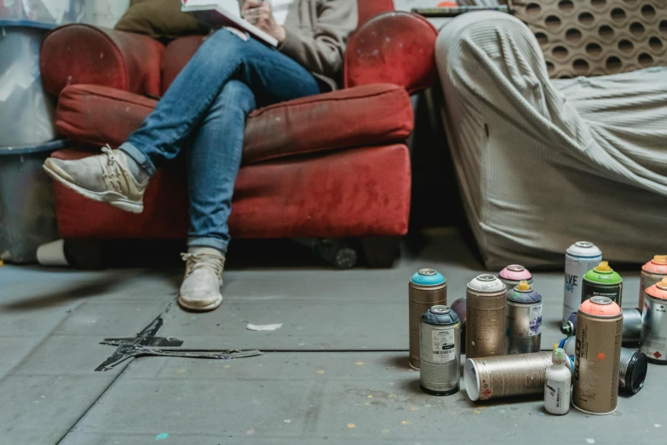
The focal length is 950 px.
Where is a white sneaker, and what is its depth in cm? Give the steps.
Pixel: (100, 179)
Endpoints: (44, 161), (143, 193)
Size in the image = √((143 − 44)² + (193 − 161)²) = 104 px
Physical size ≈ 22.8 cm
Distance = focal length × physical size / size in the image = 950 × 22.8 / 104 = 208.3 cm
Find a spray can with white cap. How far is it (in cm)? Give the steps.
Pixel: (577, 272)
Endpoints: (563, 323), (587, 241)
Size in the image = √((587 − 563)² + (323 − 241)²) = 85 px
Physical size ≈ 16.8 cm
Distance = focal length × physical size / size in the image = 950 × 16.8 / 85 = 187.8 cm
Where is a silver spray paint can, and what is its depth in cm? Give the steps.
Pixel: (439, 351)
Endpoints: (439, 306), (439, 395)
Size in the image = 395 − 306 = 89 px
Physical size ≈ 15.4 cm
Distance = focal length × physical size / size in the image = 950 × 15.4 / 89 = 164.4 cm
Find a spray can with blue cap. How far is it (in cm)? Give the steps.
Pixel: (421, 303)
Endpoints: (410, 365), (432, 268)
Size in the image = √((432 − 410)² + (365 − 268)²) = 99 px
Physical size ≈ 17.9 cm
Distance = focal length × physical size / size in the image = 950 × 17.9 / 99 = 171.8 cm
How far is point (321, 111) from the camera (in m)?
2.299
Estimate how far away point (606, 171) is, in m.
2.176
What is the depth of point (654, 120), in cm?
219.1
